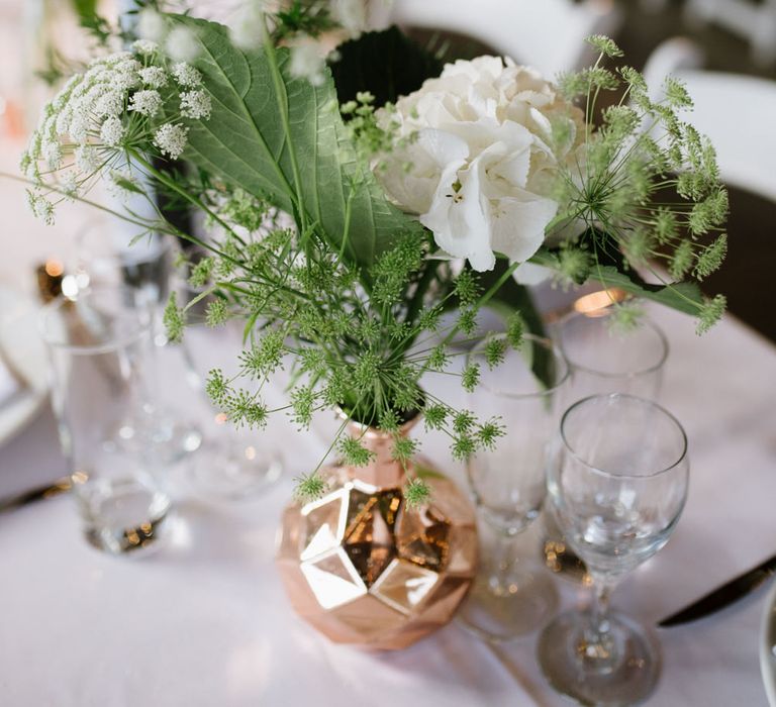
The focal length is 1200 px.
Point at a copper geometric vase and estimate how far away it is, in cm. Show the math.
Position in the image: (378, 552)
Edges: (313, 625), (445, 478)
Size in the image = √((445 - 313)² + (625 - 478)²) = 198 px
Physical size ≈ 10.1 cm
Distance = focal length × physical size / size in the image = 1200 × 10.1 / 198 = 61.2 cm
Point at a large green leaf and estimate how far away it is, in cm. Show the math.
Position in the image: (289, 144)
Edges: (176, 17), (386, 247)
Size in the image = √((386 - 176)² + (247 - 17)²) = 311 px
Physical size ≈ 13.5 cm
Distance = focal length × physical size / size in the image = 1200 × 13.5 / 311 = 52.1 cm
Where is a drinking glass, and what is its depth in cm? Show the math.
Position in the image: (513, 486)
Edges: (501, 637), (528, 334)
Size in the image = √((528 - 501)² + (637 - 334)²) = 304 px
Physical size ≈ 16.6 cm
Distance = focal length × physical size / size in the image = 1200 × 16.6 / 304 = 65.5 cm
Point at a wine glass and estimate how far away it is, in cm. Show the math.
Position in the image: (610, 538)
Edges: (595, 702), (625, 396)
Size in the image = √((625 - 595)² + (702 - 396)²) = 307 px
Physical size ≈ 15.5 cm
Distance = focal length × physical size / size in the image = 1200 × 15.5 / 307 = 60.6 cm
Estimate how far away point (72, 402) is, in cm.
67.9
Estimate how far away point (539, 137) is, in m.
0.510
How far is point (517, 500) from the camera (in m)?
0.653
